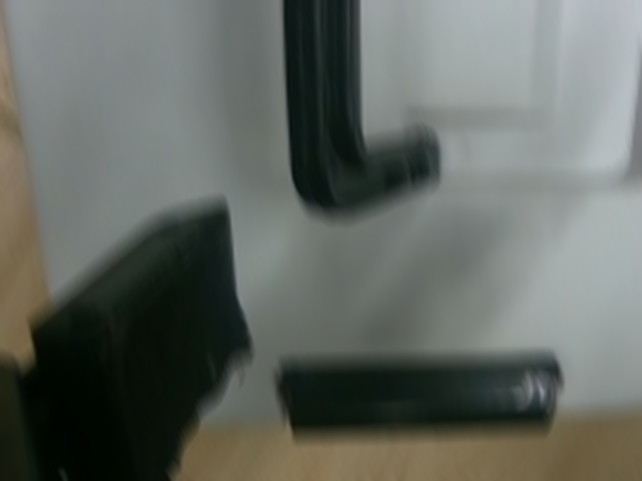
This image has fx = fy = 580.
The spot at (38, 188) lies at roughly 5.5 in from the camera.
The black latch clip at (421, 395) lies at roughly 5.6 in from the camera.
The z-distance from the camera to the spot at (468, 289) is 5.4 in.
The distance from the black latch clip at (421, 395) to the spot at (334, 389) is 0.9 in.
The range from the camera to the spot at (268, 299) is 5.6 in.
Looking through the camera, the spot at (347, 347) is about 5.7 in away.
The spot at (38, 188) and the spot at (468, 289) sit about 4.0 in from each other.
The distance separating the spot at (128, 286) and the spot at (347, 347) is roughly 3.0 in.
